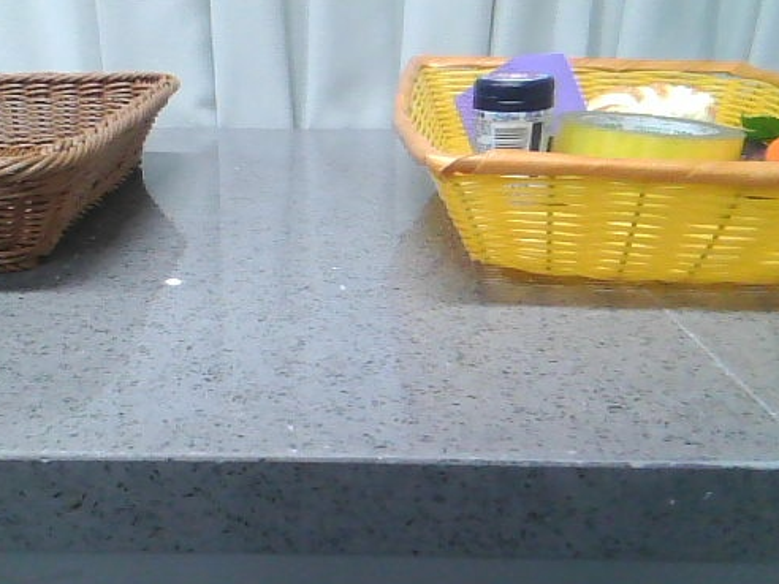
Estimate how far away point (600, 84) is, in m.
0.670
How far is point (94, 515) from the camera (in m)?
0.261
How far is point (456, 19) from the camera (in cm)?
78.7
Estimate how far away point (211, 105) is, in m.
0.834
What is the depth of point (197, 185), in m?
0.868
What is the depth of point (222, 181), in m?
0.860
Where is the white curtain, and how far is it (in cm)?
(236, 49), 80.0 cm
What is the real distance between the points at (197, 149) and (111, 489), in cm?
65.1
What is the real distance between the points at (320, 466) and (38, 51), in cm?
74.2
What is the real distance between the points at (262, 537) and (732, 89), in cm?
60.1
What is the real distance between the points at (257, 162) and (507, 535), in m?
0.658
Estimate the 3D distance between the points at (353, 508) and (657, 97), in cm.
48.4
